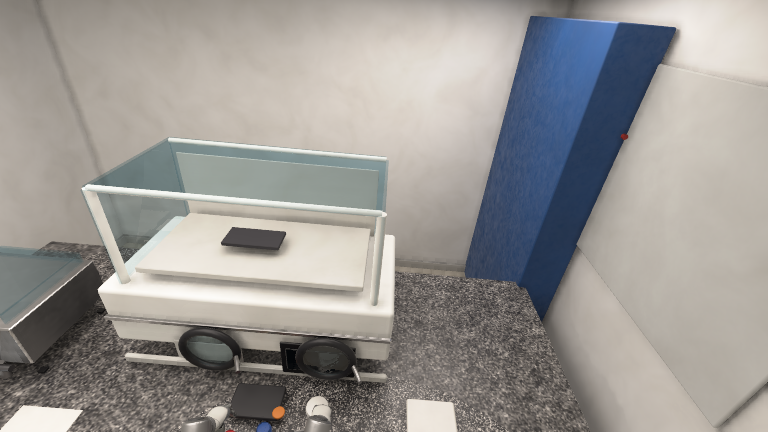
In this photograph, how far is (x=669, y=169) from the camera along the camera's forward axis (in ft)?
4.939

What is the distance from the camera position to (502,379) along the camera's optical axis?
5.726 ft

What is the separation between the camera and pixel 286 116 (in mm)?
3017

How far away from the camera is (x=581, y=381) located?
79.56 inches

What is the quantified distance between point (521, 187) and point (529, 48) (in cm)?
102.7

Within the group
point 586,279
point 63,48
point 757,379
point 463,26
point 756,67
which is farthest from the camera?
point 63,48

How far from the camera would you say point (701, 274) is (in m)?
1.315

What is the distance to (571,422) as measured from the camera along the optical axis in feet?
5.205

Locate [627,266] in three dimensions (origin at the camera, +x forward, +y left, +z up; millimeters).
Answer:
(1704, -1198, -248)

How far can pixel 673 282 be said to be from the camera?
143.4cm

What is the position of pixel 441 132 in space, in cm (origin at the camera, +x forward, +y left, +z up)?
(304.0, -50.5, 73.3)

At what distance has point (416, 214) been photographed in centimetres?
348.2

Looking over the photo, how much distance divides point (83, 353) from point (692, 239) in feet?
9.023

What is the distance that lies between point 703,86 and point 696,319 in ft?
2.999

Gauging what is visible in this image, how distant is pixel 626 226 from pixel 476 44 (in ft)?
5.708

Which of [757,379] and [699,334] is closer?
[757,379]

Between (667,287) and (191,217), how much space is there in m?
2.235

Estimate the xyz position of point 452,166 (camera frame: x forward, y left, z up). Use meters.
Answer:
(3.201, -0.633, 0.457)

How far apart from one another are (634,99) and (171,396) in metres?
2.578

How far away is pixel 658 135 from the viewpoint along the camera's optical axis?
5.194ft

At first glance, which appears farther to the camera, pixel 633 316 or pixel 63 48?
pixel 63 48

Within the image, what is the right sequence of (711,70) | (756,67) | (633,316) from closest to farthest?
(756,67), (711,70), (633,316)

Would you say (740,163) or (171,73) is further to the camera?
(171,73)
